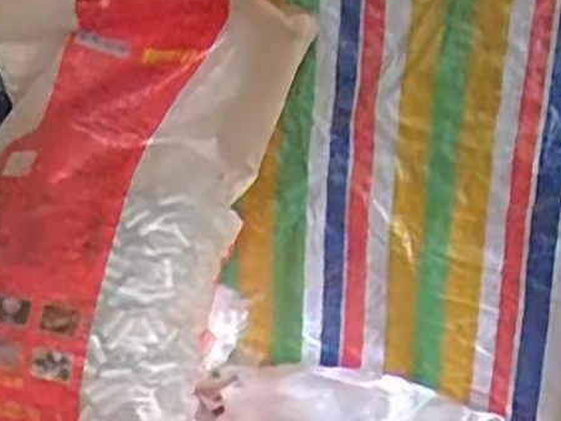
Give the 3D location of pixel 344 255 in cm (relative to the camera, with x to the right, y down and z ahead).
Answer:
(7.0, 4.9, 99.1)

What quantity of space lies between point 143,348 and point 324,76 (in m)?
0.322

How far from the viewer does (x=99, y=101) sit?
92.7 cm

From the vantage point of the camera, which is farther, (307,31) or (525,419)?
(525,419)

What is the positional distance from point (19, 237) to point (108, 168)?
10.7 cm

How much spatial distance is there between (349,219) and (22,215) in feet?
1.105

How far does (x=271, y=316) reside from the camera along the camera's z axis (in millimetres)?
1048

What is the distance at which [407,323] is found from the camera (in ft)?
3.321

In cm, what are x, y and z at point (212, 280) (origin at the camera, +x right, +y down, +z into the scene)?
(-7.0, 7.2, 93.9)

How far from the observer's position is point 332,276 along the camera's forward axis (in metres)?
1.009

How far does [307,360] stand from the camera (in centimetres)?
106.0

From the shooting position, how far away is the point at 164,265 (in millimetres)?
884

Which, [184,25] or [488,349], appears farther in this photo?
[488,349]

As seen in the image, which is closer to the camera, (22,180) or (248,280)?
(22,180)

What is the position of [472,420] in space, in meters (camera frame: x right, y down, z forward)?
(0.206, 0.226, 0.969)

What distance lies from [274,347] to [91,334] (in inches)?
10.83

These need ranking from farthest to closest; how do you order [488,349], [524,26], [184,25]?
[488,349] → [184,25] → [524,26]

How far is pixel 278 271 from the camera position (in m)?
1.023

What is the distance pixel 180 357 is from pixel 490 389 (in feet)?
1.201

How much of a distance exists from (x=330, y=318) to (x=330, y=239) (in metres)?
0.105

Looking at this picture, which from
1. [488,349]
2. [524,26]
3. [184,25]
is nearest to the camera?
[524,26]

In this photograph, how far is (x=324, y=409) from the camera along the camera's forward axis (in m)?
0.967

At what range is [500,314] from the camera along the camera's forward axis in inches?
38.99
